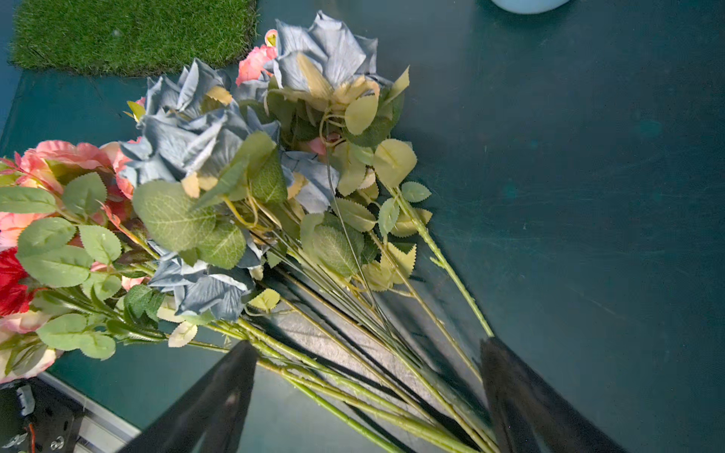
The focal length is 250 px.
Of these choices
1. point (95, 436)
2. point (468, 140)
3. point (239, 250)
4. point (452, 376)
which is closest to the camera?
point (239, 250)

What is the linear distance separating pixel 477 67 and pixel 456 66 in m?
0.02

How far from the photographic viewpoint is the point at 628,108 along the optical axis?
0.728ft

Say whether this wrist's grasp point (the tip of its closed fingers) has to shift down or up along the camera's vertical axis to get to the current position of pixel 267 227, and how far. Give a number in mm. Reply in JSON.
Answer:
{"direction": "up", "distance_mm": 42}

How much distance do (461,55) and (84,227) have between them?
0.36 metres

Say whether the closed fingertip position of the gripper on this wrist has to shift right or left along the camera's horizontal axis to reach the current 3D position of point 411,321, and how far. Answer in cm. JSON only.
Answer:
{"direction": "right", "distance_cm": 4.6}

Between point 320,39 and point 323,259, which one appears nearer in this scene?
point 320,39

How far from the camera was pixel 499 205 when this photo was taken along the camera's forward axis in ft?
0.78

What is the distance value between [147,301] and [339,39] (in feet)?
0.90

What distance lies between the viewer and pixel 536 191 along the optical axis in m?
0.23

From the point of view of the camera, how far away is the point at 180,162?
15.6 cm

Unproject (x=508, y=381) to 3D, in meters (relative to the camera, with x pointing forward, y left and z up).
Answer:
(0.082, -0.047, -0.051)

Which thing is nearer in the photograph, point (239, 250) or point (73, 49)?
point (239, 250)

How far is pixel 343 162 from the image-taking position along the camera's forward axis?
9.14 inches

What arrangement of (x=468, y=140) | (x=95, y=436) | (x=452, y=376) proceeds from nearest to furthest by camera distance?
(x=452, y=376)
(x=468, y=140)
(x=95, y=436)

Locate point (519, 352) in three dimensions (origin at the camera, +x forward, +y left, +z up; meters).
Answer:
(0.216, -0.135, -0.110)

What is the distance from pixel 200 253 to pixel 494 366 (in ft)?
0.60

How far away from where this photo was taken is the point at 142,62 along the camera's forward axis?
369 mm

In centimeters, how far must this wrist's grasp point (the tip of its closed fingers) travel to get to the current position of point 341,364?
17.7

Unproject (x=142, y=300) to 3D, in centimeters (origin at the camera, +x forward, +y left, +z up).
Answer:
(23.4, 20.3, -7.5)

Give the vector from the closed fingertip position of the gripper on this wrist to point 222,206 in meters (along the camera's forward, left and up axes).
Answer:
(0.073, 0.094, 0.055)

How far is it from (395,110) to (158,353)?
36.8 cm

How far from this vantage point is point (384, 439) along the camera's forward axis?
0.755 feet

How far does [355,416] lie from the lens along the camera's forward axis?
0.24 metres

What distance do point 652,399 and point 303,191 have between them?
30.8 cm

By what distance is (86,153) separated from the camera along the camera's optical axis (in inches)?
7.94

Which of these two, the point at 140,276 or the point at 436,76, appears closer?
the point at 140,276
